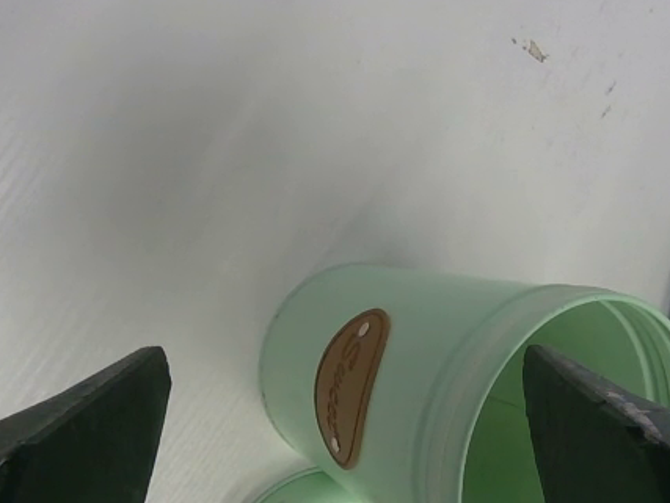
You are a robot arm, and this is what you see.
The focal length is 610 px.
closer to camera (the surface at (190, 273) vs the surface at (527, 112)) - The surface at (190, 273).
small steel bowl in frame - No.
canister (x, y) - (421, 405)
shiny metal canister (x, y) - Not in view.
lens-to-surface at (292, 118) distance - 295 mm.
